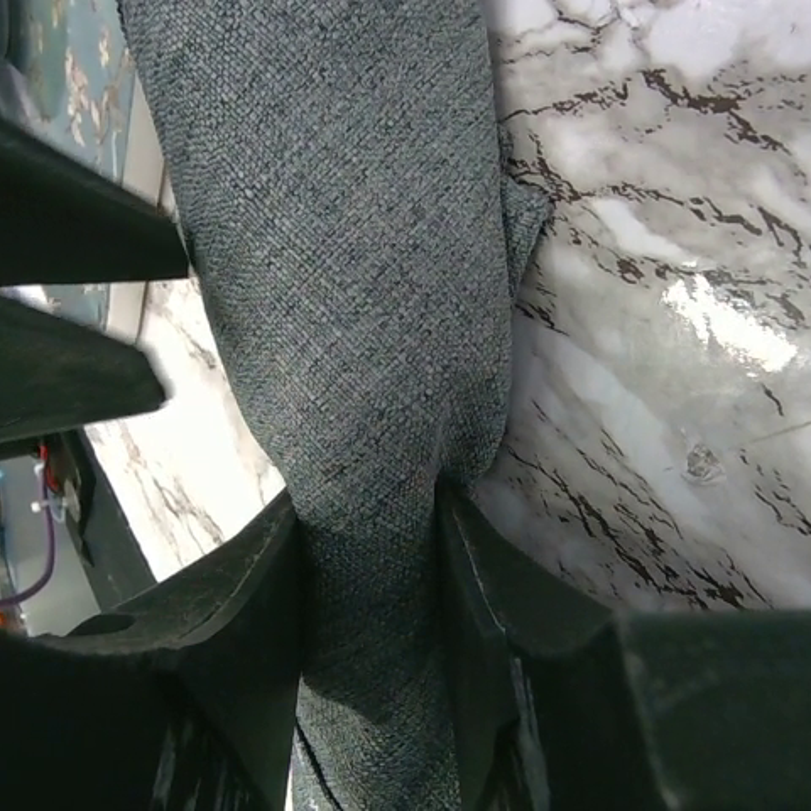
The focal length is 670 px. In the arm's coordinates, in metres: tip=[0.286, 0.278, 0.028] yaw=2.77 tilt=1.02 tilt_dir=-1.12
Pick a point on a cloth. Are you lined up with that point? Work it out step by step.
Cloth: pixel (359, 232)
Spot straight below the gripper: (430, 479)
Gap right in the image ≈ 0.021 m (as if seen from straight overhead; perspective puts the point's pixel left of the landing spot)
Gap up in the image ≈ 0.057 m
Image right, in the arm's axes = (cos(yaw), sin(yaw)) = (cos(2.77), sin(2.77)) = (-0.932, 0.363)
Image up, in the arm's axes = (-sin(yaw), cos(yaw)) = (-0.363, -0.932)
Move = gap right · image right + gap up · image up = 0.021 · (-0.932, 0.363) + 0.057 · (-0.363, -0.932) = (-0.040, -0.046) m
Goal = tip + move = (0.286, 0.278) + (-0.040, -0.046) = (0.246, 0.232) m
Length of the move = √((-0.040)² + (-0.046)²) = 0.061 m
Lined up (within 0.02 m)? 0.061 ≥ 0.02, so no
